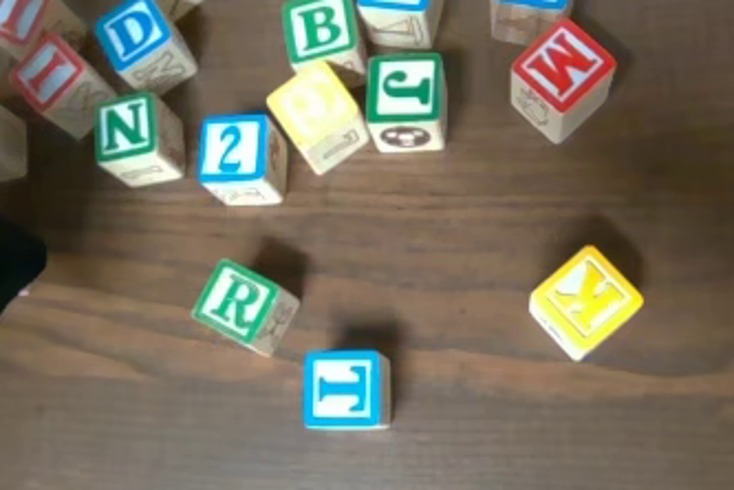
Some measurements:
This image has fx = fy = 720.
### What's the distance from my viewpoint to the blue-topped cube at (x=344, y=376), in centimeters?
28.2 cm

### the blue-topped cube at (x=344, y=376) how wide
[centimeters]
3.5 cm

